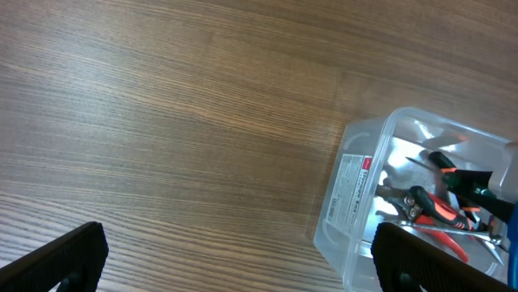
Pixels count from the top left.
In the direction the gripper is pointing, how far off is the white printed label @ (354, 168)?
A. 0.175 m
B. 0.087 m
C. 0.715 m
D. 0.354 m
A
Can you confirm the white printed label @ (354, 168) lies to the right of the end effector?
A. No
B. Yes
B
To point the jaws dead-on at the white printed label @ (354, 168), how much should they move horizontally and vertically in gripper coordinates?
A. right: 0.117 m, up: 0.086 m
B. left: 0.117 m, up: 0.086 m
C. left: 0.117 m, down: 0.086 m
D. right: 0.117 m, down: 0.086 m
D
